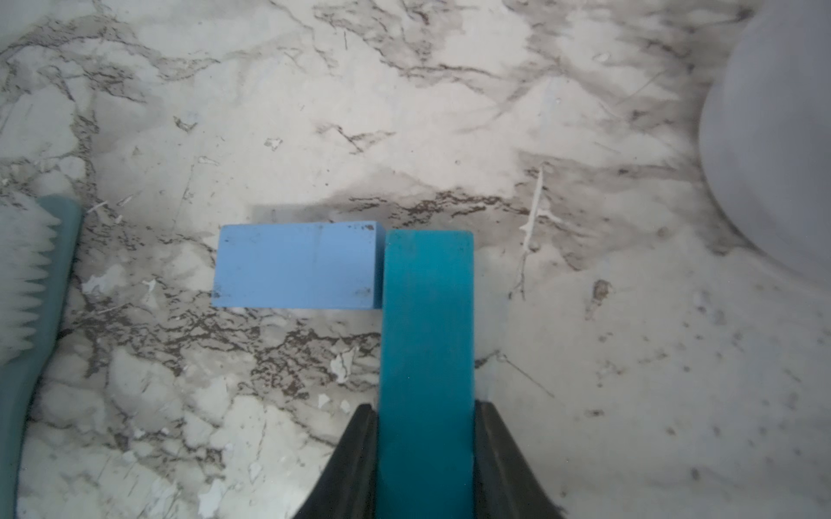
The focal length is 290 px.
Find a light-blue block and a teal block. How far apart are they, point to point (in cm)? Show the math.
Light-blue block: pixel (297, 265), depth: about 10.1 cm
Teal block: pixel (427, 315), depth: about 8.3 cm
Difference across the image: about 4.7 cm
Depth difference = 10.1 - 8.3 = 1.8 cm
Straight-line distance = sqrt(difference across the image^2 + depth difference^2) = sqrt(4.7^2 + 1.8^2) = 5.0 cm
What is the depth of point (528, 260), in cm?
10.6
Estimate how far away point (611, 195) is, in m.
0.105
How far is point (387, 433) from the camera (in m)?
0.076
